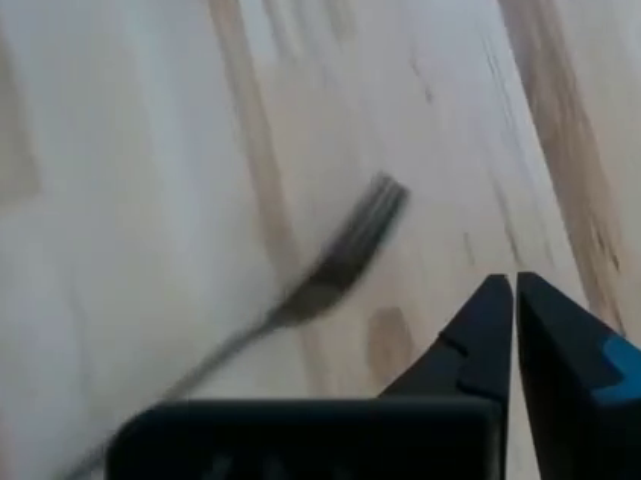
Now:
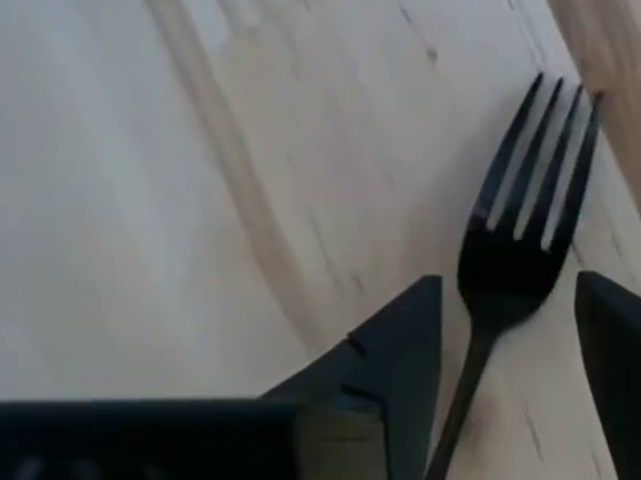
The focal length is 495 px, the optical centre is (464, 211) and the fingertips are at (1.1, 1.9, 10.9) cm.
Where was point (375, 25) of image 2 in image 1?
[391, 69]
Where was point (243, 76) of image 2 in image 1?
[280, 92]
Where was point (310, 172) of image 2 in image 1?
[319, 170]
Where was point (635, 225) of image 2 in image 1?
[563, 240]
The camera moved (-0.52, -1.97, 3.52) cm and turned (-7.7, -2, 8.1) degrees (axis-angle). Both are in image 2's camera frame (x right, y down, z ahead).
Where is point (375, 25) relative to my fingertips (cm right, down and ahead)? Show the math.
Match in image 1: (391, 69)
Lens distortion: small
Without the rotation = (391, 69) rotated by (7.7, 2, -8.1) degrees = (381, 6)
Disparity in y = 6 - 25 = -19 px
Pixels from centre = 6 - 211 = -205 px
Depth = (focal length × move down - pixels from centre × move ahead) / disparity = (495 × (-1.97) - (-205) × 3.52) / (-19) = (-975.15 - (-721.6)) / (-19) = -253.55 / (-19) = 13.3 cm
Right of the camera = (x - centre x) × depth / focal length = (375 - 464) × 13.3 / 495 = -2.4 cm
Down from the camera = (y - centre y) × depth / focal length = (25 - 211) × 13.3 / 495 = -5.0 cm
From the fingertips = (right, down, depth) - fingertips = (-2.4, -5.0, 13.3) - (1.1, 1.9, 10.9) = (-3.5, -6.9, 2.4) cm
If I closed now, would that point be between the fingertips? no
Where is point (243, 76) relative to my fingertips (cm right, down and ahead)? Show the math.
Match in image 1: (280, 92)
Lens distortion: small
Without the rotation = (280, 92) rotated by (7.7, 2, -8.1) degrees = (273, 48)
Disparity in x = 273 - 243 = 30 px
Pixels from centre = 273 - 464 = -191 px
Depth = (focal length × move right - pixels from centre × move ahead) / disparity = (495 × (-0.52) - (-191) × 3.52) / 30 = (-257.4 - (-672.32)) / 30 = 414.92 / 30 = 13.8 cm
Right of the camera = (x - centre x) × depth / focal length = (243 - 464) × 13.8 / 495 = -6.2 cm
Down from the camera = (y - centre y) × depth / focal length = (76 - 211) × 13.8 / 495 = -3.8 cm
From the fingertips = (right, down, depth) - fingertips = (-6.2, -3.8, 13.8) - (1.1, 1.9, 10.9) = (-7.3, -5.7, 2.9) cm
If I closed now, would that point be between the fingertips? no
